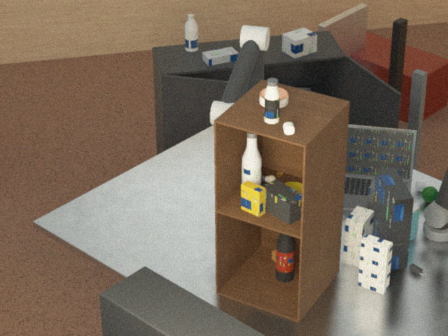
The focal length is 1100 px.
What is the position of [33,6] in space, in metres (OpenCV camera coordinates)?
(-1.182, -1.003, 6.871)

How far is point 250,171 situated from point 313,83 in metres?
2.23

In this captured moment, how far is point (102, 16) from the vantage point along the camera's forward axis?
699.9 centimetres

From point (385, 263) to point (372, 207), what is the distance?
0.36m

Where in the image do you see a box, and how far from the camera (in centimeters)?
[393,214], 352.4 centimeters

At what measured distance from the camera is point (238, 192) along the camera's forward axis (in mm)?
3451

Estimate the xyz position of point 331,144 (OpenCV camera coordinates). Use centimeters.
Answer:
(31.6, -6.9, 325.4)

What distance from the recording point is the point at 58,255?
5.26 m

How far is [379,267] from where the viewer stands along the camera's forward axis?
3484 millimetres

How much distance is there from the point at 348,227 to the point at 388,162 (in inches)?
21.83

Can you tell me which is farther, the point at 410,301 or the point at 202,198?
the point at 202,198

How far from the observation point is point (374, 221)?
12.253ft

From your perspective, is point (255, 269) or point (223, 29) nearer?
point (255, 269)

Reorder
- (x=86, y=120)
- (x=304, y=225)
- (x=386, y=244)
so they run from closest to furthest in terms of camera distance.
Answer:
1. (x=304, y=225)
2. (x=386, y=244)
3. (x=86, y=120)

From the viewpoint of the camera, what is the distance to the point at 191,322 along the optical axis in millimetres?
2590

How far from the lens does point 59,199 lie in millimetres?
5679

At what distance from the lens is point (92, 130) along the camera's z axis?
6.29 meters

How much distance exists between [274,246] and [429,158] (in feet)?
8.19
